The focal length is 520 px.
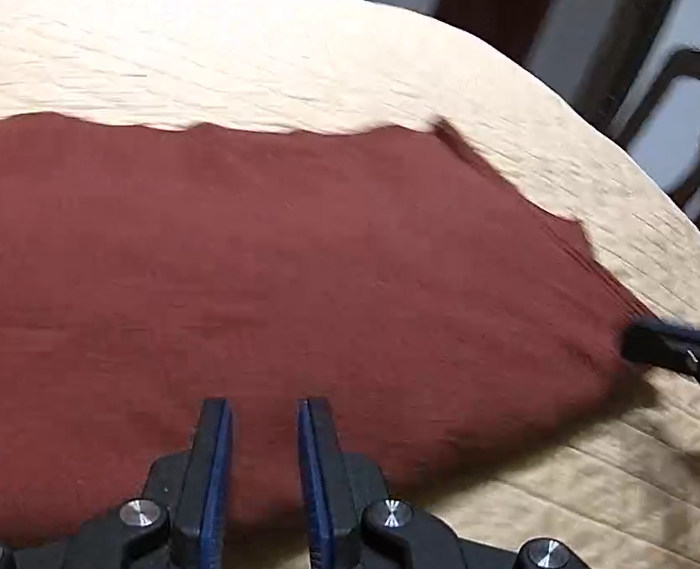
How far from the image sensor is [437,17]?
220.9cm

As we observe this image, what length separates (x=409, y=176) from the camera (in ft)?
0.917

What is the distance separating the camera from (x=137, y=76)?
0.291 meters

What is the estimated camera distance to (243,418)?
5.77 inches

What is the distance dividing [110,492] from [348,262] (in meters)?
0.133

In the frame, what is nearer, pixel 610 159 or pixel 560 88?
pixel 610 159

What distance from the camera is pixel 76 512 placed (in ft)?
0.344

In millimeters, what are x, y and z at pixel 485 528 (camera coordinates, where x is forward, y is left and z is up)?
(160, -49, -82)

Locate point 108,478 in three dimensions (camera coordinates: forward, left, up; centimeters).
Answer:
(11.5, 5.9, -5.0)

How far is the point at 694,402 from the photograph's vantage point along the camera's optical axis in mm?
248

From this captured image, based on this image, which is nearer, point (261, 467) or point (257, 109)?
point (261, 467)

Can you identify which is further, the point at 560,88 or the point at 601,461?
the point at 560,88

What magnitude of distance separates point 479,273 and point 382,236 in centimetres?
4.9

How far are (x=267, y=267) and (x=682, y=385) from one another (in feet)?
0.802

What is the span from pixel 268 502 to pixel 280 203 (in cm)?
13.8

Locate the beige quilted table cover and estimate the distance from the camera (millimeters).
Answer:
(184,51), 337 millimeters

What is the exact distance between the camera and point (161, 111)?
26.9cm

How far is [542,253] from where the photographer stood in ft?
0.866
